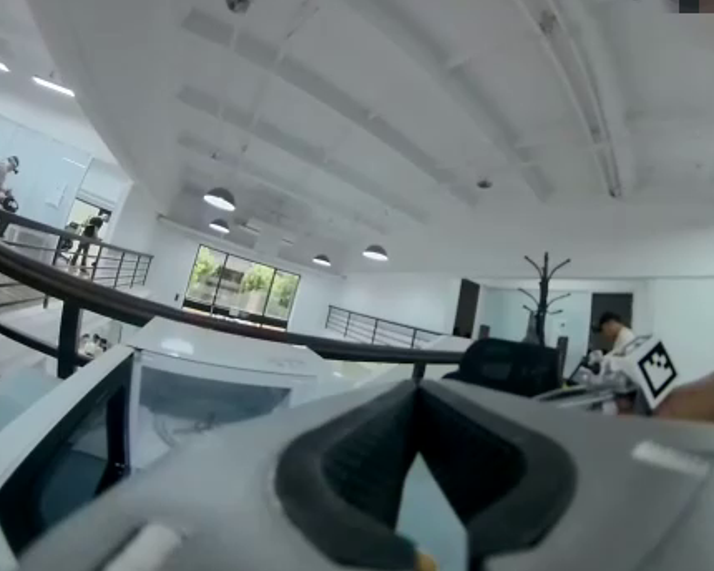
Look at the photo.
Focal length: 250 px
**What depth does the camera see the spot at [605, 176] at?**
Approximately 7.5 ft

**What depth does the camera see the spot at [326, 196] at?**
Approximately 18.1 ft

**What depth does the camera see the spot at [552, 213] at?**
Approximately 11.2 ft

